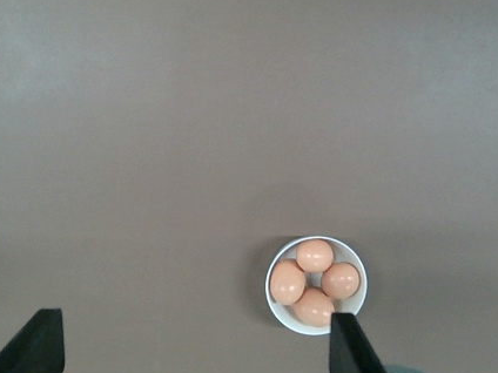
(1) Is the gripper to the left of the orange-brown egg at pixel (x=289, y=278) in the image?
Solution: yes
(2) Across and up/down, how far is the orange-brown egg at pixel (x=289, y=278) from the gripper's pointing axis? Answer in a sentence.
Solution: Go 8.2 cm to the right and 12.2 cm down.
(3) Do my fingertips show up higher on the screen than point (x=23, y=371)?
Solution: Yes.
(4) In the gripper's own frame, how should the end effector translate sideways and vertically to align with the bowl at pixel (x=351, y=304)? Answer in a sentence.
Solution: To line the gripper up with the bowl at pixel (x=351, y=304) in its own frame, it should move 15.8 cm to the right and 15.8 cm down.
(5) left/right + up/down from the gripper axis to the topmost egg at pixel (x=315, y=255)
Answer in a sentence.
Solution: Aligning the claw with the topmost egg at pixel (x=315, y=255) in the tool frame takes 11.1 cm to the right and 9.4 cm down.
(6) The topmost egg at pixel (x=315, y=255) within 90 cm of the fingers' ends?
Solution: yes
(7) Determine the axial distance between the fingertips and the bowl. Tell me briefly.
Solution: 35.7 cm.
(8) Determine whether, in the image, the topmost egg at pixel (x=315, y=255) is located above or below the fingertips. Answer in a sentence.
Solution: In the image, the topmost egg at pixel (x=315, y=255) is above the fingertips.
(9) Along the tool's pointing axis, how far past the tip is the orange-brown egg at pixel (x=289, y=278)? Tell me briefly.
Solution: Approx. 34.8 cm.
